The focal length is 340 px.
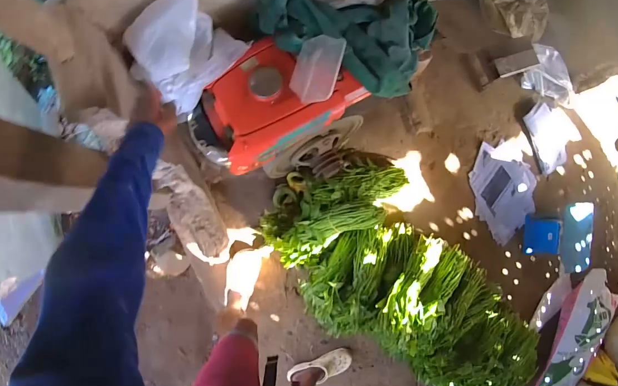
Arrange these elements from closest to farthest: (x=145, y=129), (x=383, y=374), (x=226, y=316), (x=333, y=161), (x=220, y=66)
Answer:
(x=145, y=129) < (x=220, y=66) < (x=226, y=316) < (x=333, y=161) < (x=383, y=374)

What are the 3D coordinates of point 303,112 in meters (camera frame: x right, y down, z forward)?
(-0.012, -0.197, 0.822)

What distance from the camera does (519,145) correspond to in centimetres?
144.3

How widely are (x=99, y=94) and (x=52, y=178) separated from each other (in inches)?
9.40

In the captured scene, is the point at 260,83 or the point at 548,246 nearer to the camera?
the point at 260,83

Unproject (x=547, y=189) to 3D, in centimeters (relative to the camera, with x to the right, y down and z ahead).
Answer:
(123.7, 1.3, 145.8)

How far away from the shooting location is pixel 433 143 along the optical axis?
1398 millimetres

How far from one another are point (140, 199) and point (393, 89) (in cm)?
70.5

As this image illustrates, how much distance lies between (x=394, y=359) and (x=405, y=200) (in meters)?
0.672

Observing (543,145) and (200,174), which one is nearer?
(200,174)

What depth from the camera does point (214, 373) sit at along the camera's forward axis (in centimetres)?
60.6

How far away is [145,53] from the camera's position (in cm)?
65.3

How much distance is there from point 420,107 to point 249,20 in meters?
0.755

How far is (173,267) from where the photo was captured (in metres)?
1.346

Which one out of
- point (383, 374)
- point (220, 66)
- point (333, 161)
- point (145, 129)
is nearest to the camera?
point (145, 129)

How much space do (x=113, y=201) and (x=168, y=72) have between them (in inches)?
19.12

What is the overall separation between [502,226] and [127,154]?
1.533 meters

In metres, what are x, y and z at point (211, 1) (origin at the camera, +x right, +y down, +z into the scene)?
(-0.239, -0.472, 0.728)

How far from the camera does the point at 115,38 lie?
707mm

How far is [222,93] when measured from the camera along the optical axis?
0.845 meters

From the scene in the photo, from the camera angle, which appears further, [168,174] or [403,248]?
[403,248]

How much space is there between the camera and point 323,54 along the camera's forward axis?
2.572 feet

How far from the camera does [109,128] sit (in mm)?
702
